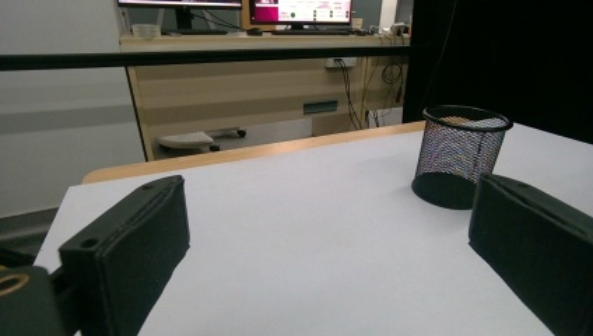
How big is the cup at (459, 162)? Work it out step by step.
Actual size ≈ 12.3 cm
Opposite edges: (453, 207), (469, 106)
Apparent size = √((469 − 453)² + (207 − 106)²) = 102 px
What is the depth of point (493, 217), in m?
0.083
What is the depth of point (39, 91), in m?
1.114
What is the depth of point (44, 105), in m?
1.136
